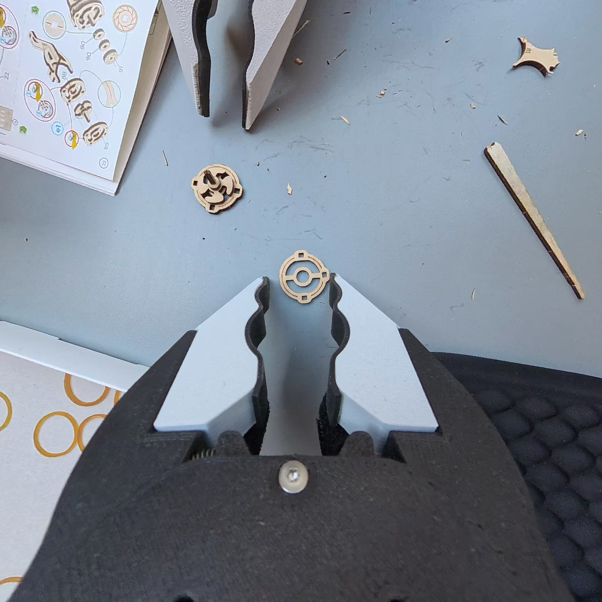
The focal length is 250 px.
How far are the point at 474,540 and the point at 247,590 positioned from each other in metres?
0.04

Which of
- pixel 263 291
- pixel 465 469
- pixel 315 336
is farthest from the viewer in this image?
pixel 315 336

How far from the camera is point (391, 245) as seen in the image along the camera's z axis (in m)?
0.15

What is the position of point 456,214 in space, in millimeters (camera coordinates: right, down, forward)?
(95, -52, 154)

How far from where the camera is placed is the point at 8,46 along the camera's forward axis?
0.507ft

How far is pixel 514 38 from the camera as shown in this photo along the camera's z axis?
0.515ft

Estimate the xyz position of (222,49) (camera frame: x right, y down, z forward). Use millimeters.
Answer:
(-50, -161, 162)

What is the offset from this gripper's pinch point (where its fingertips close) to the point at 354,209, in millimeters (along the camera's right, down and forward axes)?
(33, -42, 4)

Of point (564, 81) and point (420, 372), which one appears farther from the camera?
point (564, 81)

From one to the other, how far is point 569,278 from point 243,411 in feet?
0.64

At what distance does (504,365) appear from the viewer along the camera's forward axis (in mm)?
143

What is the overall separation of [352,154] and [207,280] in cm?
12.0

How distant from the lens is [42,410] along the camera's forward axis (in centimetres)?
15.6

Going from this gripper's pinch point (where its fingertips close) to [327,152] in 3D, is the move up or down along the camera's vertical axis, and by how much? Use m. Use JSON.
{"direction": "up", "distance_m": 0.079}

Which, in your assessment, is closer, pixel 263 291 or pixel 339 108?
pixel 263 291

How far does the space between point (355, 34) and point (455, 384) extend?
0.21 m

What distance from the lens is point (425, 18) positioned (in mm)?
159

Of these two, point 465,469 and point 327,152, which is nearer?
point 465,469

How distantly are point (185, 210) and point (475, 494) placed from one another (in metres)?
0.18

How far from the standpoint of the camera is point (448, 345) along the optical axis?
15.1 cm

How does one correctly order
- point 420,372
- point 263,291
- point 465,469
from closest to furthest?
point 465,469 → point 420,372 → point 263,291

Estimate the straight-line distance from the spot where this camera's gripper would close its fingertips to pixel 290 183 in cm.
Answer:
6.0

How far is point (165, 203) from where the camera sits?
0.526 ft

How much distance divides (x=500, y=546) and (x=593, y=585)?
169mm

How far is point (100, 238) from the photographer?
161 mm

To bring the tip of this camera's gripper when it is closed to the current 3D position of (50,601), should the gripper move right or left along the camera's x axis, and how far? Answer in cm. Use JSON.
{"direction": "left", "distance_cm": 3.6}

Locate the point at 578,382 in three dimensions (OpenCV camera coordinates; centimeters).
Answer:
(15.0, 4.4, 13.6)
